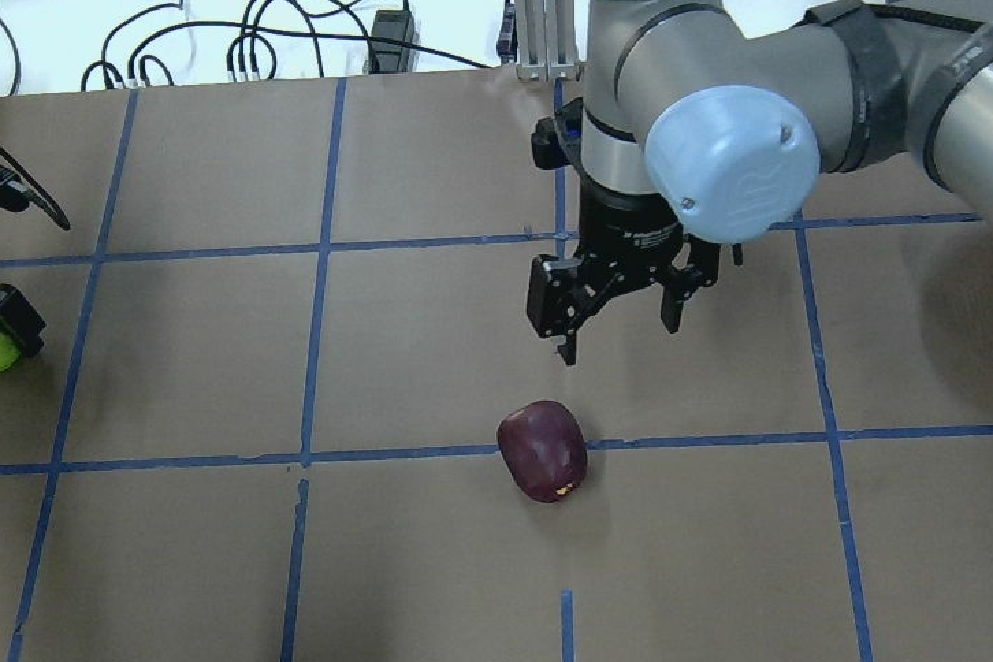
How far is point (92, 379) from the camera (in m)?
0.94
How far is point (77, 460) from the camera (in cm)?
90.5
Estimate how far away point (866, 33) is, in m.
0.47
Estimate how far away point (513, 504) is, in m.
0.86
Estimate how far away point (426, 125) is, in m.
1.05
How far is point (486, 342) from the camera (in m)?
0.94
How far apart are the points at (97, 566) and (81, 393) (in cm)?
18.7
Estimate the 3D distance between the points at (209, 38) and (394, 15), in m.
0.24
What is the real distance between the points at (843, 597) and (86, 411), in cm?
72.8
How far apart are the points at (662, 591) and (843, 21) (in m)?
0.48
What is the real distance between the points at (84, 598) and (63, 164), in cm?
51.2
